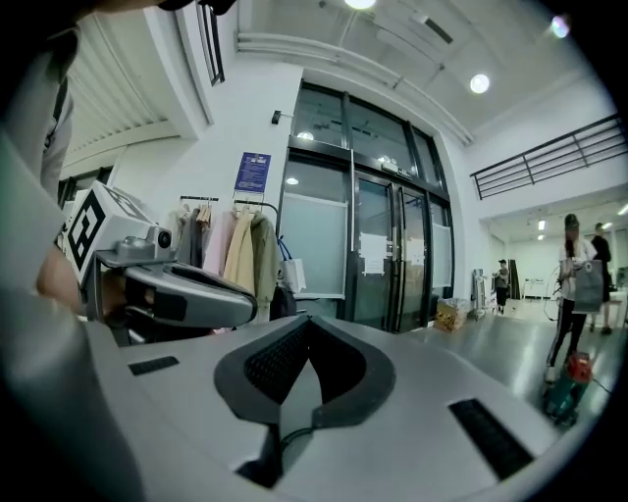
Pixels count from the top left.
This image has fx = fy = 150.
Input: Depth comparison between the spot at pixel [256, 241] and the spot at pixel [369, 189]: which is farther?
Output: the spot at pixel [369, 189]
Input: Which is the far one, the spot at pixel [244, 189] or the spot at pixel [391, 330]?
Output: the spot at pixel [391, 330]
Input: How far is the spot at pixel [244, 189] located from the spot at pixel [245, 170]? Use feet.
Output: 0.7 feet
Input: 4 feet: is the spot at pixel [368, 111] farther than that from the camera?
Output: yep
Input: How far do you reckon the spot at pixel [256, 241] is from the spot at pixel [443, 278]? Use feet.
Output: 11.4 feet
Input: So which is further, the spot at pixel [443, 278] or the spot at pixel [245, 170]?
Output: the spot at pixel [443, 278]
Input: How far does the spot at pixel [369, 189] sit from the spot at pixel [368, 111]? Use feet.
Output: 6.9 feet
